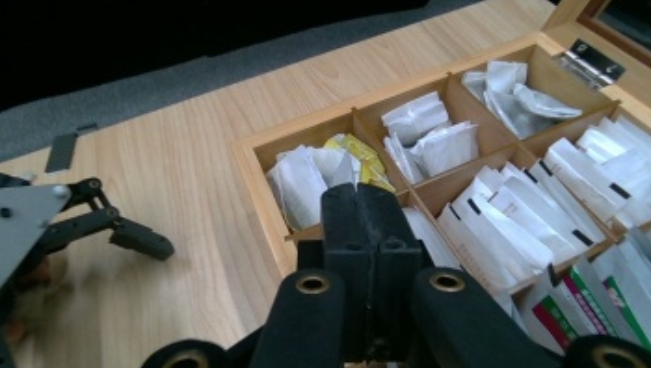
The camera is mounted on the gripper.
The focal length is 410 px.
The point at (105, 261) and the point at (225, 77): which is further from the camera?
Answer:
point at (225, 77)
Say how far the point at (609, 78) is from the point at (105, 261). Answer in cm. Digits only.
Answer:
36.2
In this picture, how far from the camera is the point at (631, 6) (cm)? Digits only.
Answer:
127.0
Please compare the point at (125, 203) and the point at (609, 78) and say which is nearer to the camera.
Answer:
point at (609, 78)
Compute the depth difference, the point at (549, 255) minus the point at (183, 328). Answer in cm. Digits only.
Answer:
-6.9
